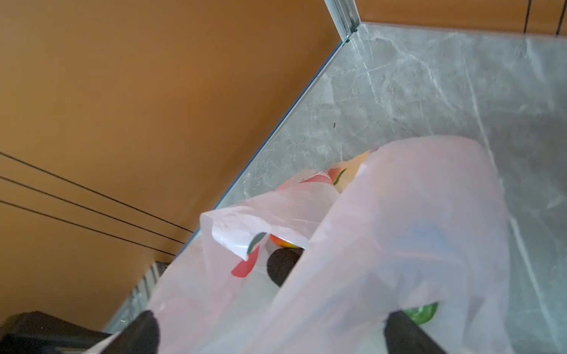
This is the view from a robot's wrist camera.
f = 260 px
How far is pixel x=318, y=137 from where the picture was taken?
~20.2 in
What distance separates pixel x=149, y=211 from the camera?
~22.0 in
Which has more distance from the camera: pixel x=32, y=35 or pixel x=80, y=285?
pixel x=80, y=285
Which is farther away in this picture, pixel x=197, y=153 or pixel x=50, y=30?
pixel x=197, y=153
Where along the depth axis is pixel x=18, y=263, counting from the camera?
~18.0 in
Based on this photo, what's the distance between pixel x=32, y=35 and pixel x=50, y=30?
~0.9 in
